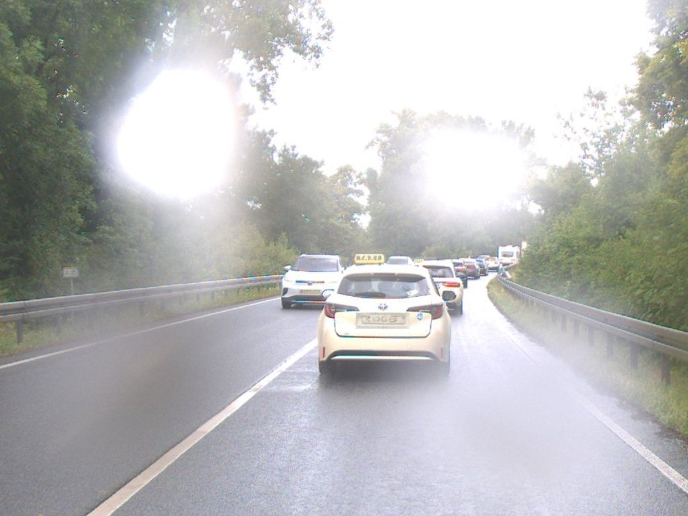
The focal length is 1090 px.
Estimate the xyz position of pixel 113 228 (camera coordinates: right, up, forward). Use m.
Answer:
(-7.42, 0.90, 35.78)

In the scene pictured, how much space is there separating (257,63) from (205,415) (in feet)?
161

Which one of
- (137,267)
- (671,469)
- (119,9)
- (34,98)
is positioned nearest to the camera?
(671,469)

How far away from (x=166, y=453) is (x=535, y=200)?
62.8m

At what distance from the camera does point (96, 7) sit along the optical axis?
82.5 feet

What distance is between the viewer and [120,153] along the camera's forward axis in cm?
3220

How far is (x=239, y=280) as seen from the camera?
1748 inches

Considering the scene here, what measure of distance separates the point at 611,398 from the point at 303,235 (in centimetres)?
5921

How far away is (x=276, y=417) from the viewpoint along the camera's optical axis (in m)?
10.5

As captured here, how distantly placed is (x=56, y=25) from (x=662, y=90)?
1400 centimetres

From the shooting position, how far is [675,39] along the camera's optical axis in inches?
844

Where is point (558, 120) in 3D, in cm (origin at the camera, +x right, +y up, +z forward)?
(1170, 717, 5888)

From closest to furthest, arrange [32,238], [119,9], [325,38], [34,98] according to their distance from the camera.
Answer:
[34,98], [119,9], [32,238], [325,38]

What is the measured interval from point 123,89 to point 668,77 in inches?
688

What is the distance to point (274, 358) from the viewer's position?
1708cm

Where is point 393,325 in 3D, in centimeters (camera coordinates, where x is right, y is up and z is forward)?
(61, -79, 1342)

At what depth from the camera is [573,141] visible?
2245 inches

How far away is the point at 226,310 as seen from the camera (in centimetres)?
3119

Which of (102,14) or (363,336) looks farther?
(102,14)

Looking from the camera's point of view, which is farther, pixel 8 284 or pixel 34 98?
pixel 8 284

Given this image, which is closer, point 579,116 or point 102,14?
point 102,14

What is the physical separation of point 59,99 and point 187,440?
1976cm

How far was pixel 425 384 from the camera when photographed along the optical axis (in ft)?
44.2
